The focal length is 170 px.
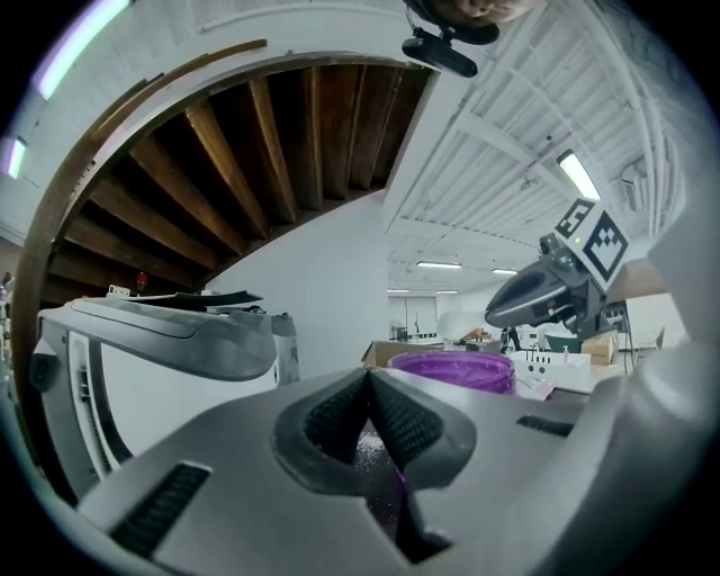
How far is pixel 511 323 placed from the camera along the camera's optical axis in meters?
0.170

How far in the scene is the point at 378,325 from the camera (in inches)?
63.46

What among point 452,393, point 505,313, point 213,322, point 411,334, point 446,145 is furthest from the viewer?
point 411,334

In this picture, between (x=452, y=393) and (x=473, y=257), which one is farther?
(x=473, y=257)

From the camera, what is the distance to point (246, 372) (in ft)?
0.801

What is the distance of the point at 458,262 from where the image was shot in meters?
4.016

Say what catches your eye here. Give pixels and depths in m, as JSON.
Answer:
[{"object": "tub", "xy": [450, 368], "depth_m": 0.259}]

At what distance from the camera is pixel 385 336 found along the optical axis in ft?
5.308

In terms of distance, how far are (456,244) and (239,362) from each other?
3.808m

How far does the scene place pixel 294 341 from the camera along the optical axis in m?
1.035

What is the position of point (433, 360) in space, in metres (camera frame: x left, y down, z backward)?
(-0.123, 0.130, -0.272)

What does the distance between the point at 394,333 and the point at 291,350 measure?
16.202 ft

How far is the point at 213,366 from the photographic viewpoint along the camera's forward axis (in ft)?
0.635

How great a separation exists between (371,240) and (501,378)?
1659mm

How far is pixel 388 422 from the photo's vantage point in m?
0.080

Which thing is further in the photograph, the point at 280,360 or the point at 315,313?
the point at 315,313

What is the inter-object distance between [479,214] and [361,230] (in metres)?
2.004

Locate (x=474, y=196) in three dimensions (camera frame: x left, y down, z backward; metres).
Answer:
(-1.477, -1.211, -1.879)
